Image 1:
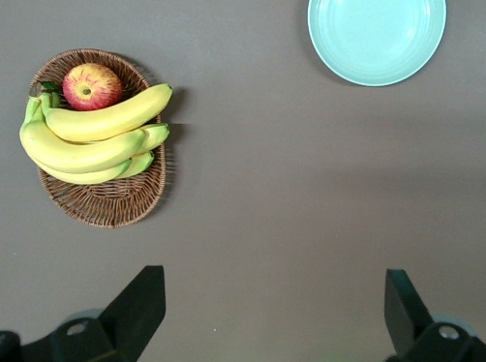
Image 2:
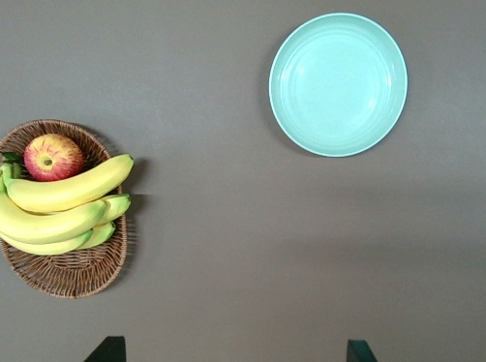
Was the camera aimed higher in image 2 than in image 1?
yes
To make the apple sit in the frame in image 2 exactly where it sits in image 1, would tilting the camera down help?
yes
